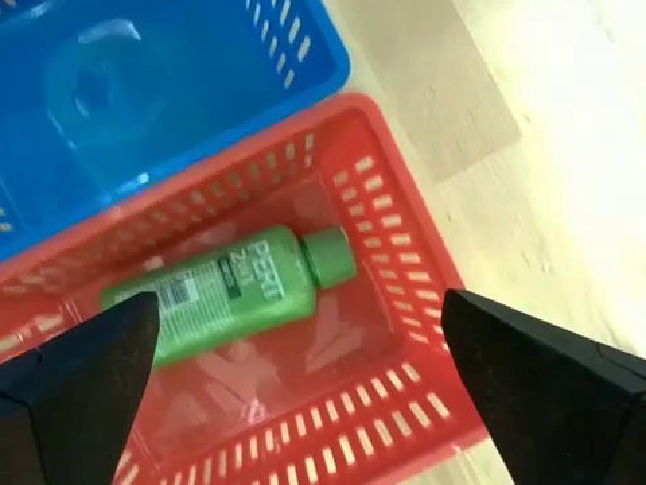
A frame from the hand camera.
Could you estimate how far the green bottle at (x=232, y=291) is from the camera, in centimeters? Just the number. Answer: 16.0
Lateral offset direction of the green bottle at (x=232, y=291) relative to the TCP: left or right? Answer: left
